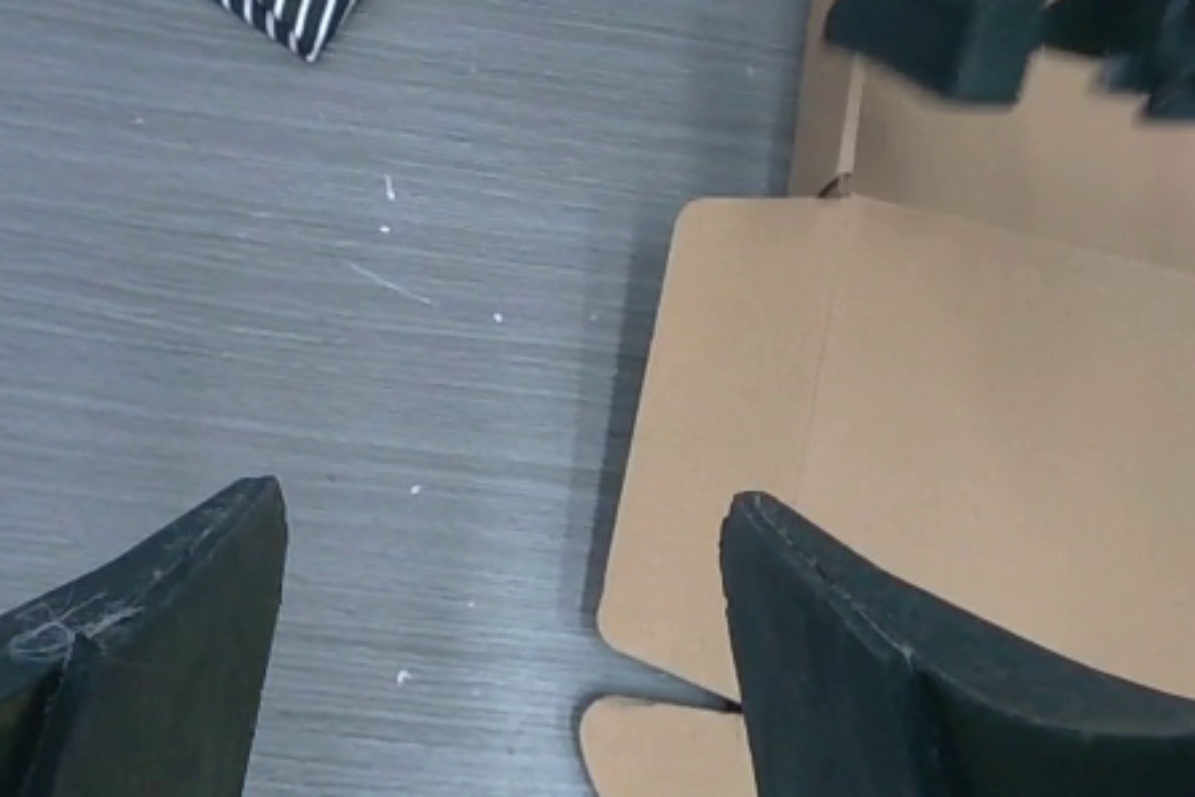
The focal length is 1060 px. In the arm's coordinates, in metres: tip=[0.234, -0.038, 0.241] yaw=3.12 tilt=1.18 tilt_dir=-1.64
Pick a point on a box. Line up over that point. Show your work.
Box: at (1048, 366)
Going straight down, the gripper lands at: (427, 614)
Gap right in the image ~ 0.210 m
Gap up in the image ~ 0.084 m
Image right, in the arm's axes = (cos(yaw), sin(yaw)) = (cos(3.12), sin(3.12)) = (-1.000, 0.022)
Image up, in the arm's axes = (-sin(yaw), cos(yaw)) = (-0.022, -1.000)
Move = gap right * image right + gap up * image up = 0.210 * (-1.000, 0.022) + 0.084 * (-0.022, -1.000) = (-0.212, -0.079) m
Goal = tip + move = (0.234, -0.038) + (-0.212, -0.079) = (0.022, -0.117) m
Length of the move = sqrt((-0.212)**2 + (-0.079)**2) = 0.226 m
Lined up to begin with (within 0.02 m)? 0.226 >= 0.02, so no
